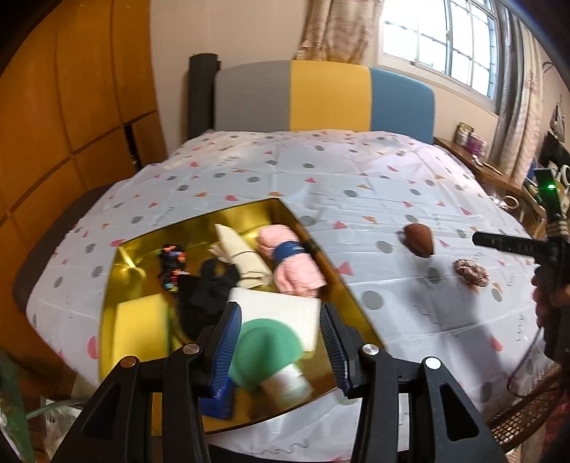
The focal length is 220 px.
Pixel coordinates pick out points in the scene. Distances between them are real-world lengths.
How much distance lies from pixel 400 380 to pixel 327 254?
0.27m

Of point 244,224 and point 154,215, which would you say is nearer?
point 244,224

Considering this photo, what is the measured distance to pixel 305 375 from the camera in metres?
0.20

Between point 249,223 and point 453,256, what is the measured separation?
0.39m

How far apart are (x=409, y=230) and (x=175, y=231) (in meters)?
0.39

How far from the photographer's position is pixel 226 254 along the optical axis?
10.87 inches

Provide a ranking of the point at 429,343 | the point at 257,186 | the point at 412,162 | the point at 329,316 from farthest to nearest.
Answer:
the point at 412,162 > the point at 257,186 > the point at 429,343 > the point at 329,316

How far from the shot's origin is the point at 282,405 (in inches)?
6.26

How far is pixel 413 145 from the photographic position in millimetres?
645

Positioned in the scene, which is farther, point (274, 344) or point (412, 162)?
point (412, 162)

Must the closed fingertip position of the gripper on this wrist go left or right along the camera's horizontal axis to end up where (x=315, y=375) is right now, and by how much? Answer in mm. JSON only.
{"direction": "right", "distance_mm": 37}

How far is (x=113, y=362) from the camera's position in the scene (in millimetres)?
168

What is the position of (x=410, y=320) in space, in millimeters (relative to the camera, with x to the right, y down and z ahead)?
(167, 92, 234)

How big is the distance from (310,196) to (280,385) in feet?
1.21

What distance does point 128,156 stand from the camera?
919 mm

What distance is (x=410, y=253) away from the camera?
323mm

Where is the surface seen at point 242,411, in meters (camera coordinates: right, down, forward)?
(-0.037, 0.160, 0.171)

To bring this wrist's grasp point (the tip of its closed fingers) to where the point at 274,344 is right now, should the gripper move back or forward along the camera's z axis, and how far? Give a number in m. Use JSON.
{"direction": "forward", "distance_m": 0.051}

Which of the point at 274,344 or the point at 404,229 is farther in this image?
the point at 404,229

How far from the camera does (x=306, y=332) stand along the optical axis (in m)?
0.21

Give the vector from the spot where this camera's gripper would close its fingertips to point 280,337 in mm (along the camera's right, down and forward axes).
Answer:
(1, 46, 58)

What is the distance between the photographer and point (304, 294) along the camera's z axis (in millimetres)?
239

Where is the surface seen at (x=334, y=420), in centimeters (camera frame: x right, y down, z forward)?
(5.4, 17.0, 16.2)

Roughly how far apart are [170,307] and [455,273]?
45.3 cm

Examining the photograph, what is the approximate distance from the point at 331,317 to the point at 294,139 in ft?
2.37

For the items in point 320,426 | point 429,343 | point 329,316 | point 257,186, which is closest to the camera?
point 329,316

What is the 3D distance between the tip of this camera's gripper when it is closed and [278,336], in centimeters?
7.4
